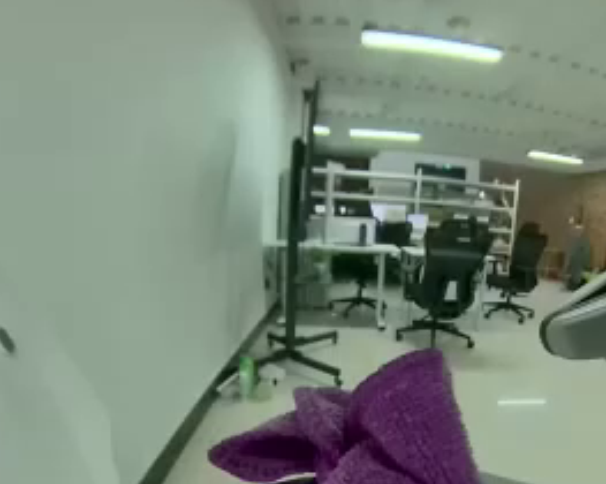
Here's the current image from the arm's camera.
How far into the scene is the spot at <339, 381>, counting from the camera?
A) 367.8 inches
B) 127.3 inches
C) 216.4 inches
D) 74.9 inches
D
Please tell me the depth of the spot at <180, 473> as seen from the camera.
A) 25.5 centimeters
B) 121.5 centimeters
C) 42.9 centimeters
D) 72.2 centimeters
B
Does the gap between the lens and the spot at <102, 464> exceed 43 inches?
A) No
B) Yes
A
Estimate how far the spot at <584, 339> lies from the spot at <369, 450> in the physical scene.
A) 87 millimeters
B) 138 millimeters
B
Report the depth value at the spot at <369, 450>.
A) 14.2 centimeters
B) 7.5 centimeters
B
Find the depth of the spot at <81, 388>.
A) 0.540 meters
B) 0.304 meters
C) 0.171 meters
A
